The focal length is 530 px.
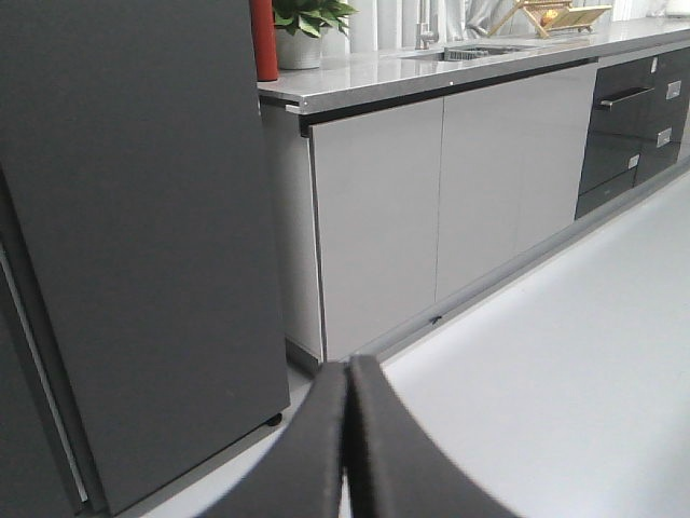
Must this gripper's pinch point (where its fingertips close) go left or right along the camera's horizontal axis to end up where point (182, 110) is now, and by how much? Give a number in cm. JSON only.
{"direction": "left", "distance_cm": 29.2}

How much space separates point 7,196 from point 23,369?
0.308 metres

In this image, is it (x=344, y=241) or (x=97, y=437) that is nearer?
(x=97, y=437)

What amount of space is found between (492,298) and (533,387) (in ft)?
1.524

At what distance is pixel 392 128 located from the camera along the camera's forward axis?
1.401m

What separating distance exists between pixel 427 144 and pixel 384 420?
1.486 meters

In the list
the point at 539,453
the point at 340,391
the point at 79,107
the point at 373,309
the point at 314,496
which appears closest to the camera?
the point at 314,496

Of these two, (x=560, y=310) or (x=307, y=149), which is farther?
(x=560, y=310)

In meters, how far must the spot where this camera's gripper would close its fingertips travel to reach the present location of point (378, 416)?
0.030

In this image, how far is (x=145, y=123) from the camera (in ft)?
2.935

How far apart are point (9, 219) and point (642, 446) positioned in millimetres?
1332

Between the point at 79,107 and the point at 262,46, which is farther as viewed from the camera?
the point at 262,46

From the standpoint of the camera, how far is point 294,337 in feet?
5.106

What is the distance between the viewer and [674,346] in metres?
1.524

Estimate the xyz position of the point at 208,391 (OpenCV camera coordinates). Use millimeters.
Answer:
(-302, 308, 1139)

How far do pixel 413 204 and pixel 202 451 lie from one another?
0.861m

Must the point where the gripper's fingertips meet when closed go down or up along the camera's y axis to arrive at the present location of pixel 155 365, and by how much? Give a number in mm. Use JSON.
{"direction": "down", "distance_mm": 198}

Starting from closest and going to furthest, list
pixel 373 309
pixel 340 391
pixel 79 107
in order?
pixel 340 391
pixel 79 107
pixel 373 309

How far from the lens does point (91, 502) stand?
1.095 meters

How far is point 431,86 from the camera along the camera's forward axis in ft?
4.525

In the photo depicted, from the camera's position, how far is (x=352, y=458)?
0.096 metres

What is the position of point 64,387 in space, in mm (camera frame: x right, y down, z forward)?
(-521, 256, 973)

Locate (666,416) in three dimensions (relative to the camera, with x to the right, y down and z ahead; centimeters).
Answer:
(76.2, 40.3, 127.7)

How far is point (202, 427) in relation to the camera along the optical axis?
3.818 ft

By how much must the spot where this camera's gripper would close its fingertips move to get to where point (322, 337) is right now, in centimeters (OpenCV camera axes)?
(-7.3, 21.4, 133.5)

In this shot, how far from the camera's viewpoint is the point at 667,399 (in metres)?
1.328

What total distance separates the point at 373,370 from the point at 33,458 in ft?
3.648
